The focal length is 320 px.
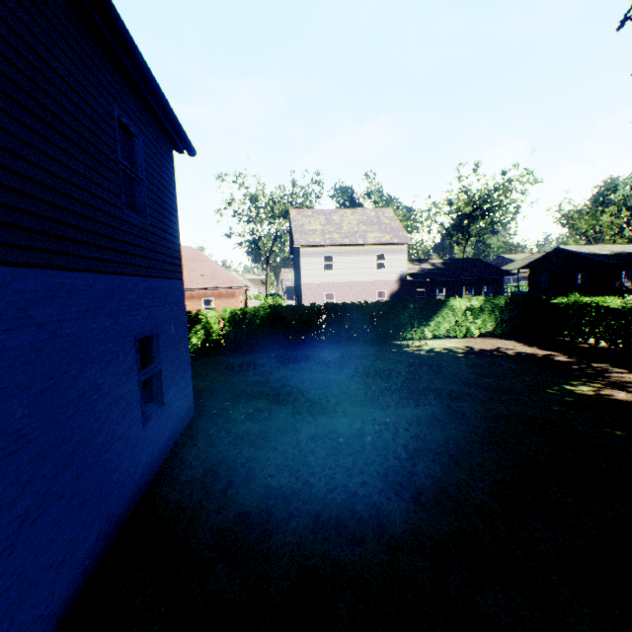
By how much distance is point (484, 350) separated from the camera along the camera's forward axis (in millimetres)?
14477

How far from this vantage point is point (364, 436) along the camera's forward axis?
6711 millimetres

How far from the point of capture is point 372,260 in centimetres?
2991

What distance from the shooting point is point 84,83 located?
4.04 metres

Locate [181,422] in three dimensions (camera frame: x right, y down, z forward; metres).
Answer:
(-3.08, 2.43, 7.22)

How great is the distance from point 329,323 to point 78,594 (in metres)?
14.3

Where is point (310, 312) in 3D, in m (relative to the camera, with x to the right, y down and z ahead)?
(-0.29, -0.19, 17.06)

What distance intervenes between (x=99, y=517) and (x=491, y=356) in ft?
44.7

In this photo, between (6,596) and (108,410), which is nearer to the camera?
(6,596)

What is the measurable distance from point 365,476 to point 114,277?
5016 mm

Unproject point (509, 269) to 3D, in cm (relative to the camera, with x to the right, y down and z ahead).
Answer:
(2816, -684, 4609)

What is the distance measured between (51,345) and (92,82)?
358 cm

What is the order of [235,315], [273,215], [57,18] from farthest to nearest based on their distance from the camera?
[273,215], [235,315], [57,18]

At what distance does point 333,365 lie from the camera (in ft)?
41.8

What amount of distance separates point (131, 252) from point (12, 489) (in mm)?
3551

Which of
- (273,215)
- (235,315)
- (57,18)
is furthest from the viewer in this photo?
(273,215)

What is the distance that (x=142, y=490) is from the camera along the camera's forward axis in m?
5.08

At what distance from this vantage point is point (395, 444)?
6.33 metres

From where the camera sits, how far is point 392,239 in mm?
30203

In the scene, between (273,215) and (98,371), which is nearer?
(98,371)

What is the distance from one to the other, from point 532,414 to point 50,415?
900cm

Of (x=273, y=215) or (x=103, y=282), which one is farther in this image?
(x=273, y=215)

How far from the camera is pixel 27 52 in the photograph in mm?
3076
